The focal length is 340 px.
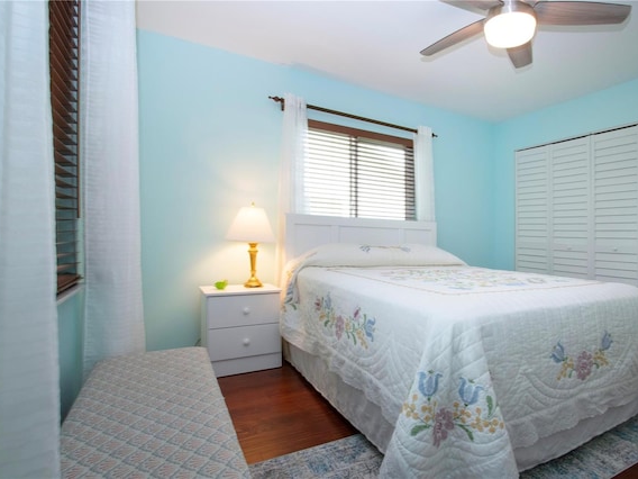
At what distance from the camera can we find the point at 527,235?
373 centimetres

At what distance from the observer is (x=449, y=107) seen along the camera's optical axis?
145 inches

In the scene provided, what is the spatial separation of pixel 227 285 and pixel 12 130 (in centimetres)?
232

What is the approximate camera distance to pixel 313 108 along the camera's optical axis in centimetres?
294

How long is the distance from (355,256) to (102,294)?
5.28ft

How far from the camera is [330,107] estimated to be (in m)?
3.08

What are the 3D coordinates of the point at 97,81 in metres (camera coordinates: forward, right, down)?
(1.48, -0.96, -0.69)

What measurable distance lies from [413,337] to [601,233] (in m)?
3.02

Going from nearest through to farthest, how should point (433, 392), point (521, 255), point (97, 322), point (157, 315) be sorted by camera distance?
1. point (433, 392)
2. point (97, 322)
3. point (157, 315)
4. point (521, 255)

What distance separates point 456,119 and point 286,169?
90.6 inches

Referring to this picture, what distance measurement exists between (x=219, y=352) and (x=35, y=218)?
204 cm

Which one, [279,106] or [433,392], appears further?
[279,106]

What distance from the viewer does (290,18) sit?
2228 mm

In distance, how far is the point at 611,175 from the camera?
3025 millimetres

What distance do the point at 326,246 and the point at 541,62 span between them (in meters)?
2.32

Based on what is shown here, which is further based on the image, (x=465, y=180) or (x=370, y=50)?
(x=465, y=180)

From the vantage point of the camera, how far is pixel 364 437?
1.59m

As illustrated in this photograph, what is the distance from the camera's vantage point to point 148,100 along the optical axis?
2474 mm

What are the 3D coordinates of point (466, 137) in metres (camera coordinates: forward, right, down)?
(3.94, 1.75, -1.21)

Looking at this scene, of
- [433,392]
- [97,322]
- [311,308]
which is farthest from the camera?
[311,308]

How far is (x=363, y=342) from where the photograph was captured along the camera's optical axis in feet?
4.87

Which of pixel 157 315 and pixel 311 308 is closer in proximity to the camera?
pixel 311 308

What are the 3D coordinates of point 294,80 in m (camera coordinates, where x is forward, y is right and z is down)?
(2.94, -0.21, -1.39)
